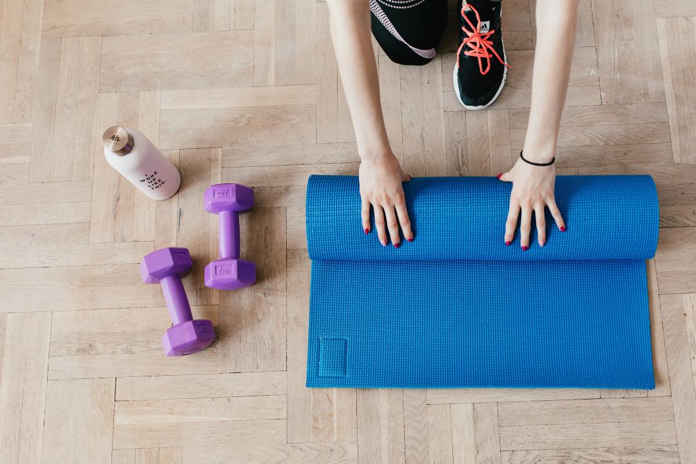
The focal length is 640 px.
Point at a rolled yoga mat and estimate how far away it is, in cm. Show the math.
Location: (482, 287)
Opposite edges: (311, 295), (645, 282)
Size in pixels = √((645 − 311)² + (295 − 282)²) = 334 px
True size ≈ 58.9 cm
Distance from the camera = focal length × true size ÷ size in pixels = 640 × 58.9 ÷ 334 = 112.9 cm
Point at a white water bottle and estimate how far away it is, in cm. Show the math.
Location: (140, 162)
Opposite edges: (106, 131), (174, 193)
Size in pixels = √((174 − 106)² + (193 − 131)²) = 92 px
True size ≈ 16.1 cm
Distance from the camera = focal length × true size ÷ size in pixels = 640 × 16.1 ÷ 92 = 112.0 cm
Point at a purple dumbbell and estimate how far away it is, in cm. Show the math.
Location: (176, 301)
Opposite edges: (161, 249), (192, 352)
Size in pixels = √((192 − 161)² + (352 − 249)²) = 108 px
True size ≈ 19.1 cm
Distance from the camera = focal length × true size ÷ size in pixels = 640 × 19.1 ÷ 108 = 113.2 cm
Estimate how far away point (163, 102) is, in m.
1.27
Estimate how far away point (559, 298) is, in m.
1.13
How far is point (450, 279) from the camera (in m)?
1.14
